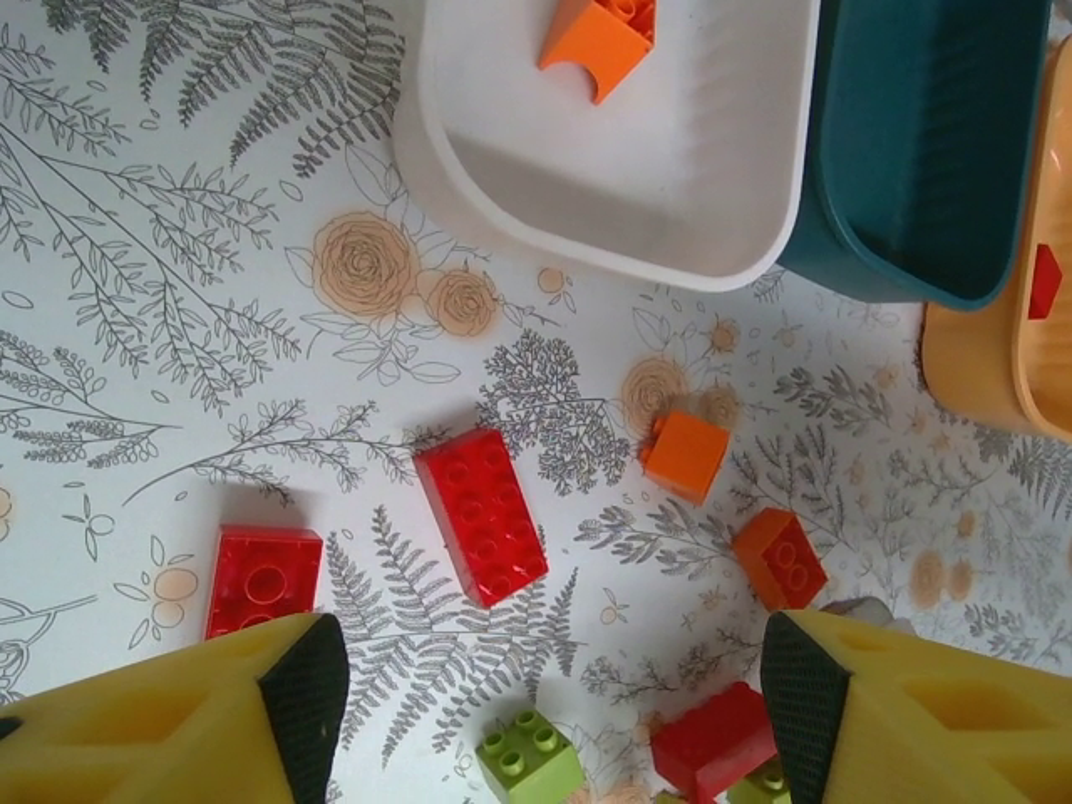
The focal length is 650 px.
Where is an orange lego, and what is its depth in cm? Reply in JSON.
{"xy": [600, 34], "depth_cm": 25.4}
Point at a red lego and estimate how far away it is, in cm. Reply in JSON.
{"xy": [466, 476], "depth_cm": 24.4}
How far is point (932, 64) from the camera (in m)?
0.398
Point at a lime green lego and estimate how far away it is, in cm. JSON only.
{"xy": [530, 762], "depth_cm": 25.4}
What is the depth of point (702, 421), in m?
0.299
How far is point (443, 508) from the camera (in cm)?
24.5
